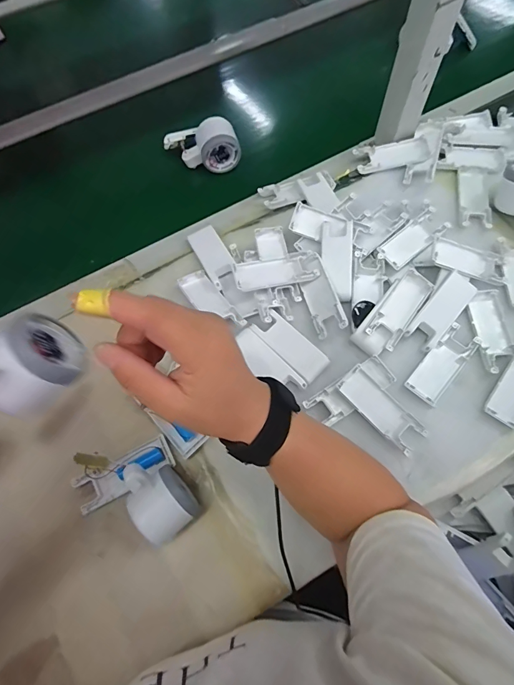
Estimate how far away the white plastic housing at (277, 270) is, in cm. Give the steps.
Edges: (235, 280), (320, 264)
Real size ≈ 11.2 cm
Size in pixels = √((320 − 235)² + (280 − 264)²) = 86 px
Focal length ≈ 380 px
Depth = focal length × real size / size in pixels = 380 × 11.2 / 86 = 49.5 cm
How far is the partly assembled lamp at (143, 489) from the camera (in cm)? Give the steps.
Edges: (81, 507), (201, 506)
Real size ≈ 12.1 cm
Size in pixels = √((201 − 81)² + (507 − 506)²) = 120 px
Depth = focal length × real size / size in pixels = 380 × 12.1 / 120 = 38.3 cm
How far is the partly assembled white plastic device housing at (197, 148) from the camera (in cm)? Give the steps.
Edges: (163, 144), (240, 145)
Real size ≈ 11.6 cm
Size in pixels = √((240 − 163)² + (145 − 144)²) = 77 px
Depth = focal length × real size / size in pixels = 380 × 11.6 / 77 = 57.2 cm
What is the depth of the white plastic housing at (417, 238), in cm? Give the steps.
Edges: (377, 258), (435, 209)
Real size ≈ 10.0 cm
Size in pixels = √((435 − 377)² + (258 − 209)²) = 76 px
Depth = focal length × real size / size in pixels = 380 × 10.0 / 76 = 50.0 cm
